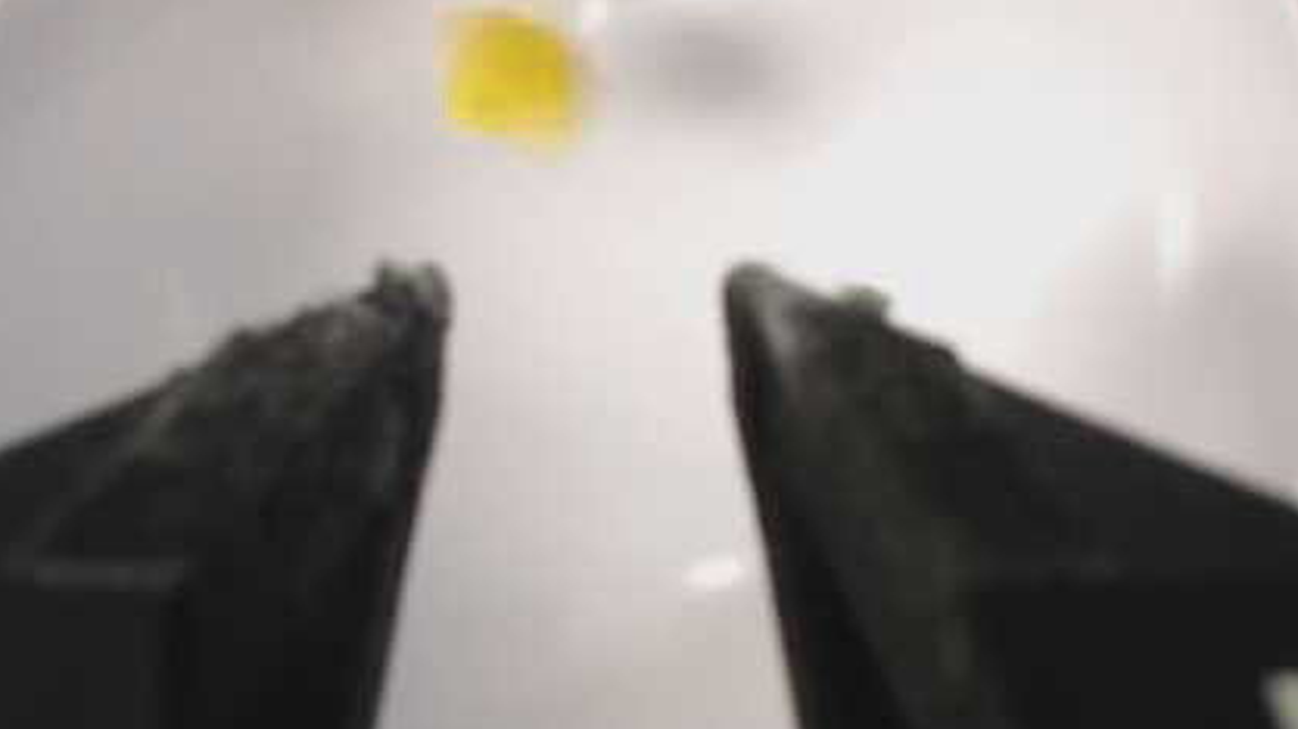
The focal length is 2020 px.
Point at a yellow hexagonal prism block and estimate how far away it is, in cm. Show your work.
Position in the image: (508, 76)
Edges: (450, 67), (582, 85)
Size in the image = √((582 - 450)² + (85 - 67)²) = 133 px
True size ≈ 1.8 cm
Distance from the camera = focal length × true size / size in the image = 2020 × 1.8 / 133 = 27.3 cm
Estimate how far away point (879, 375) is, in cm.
12.1
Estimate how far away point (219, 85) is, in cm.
25.9
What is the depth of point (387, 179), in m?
0.27
